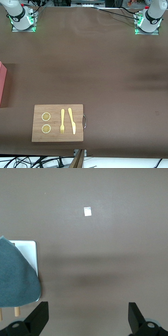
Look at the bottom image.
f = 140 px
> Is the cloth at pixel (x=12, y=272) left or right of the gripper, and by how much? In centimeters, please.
25.0 cm to the left.
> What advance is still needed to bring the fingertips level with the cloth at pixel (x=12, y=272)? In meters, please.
0.245 m.
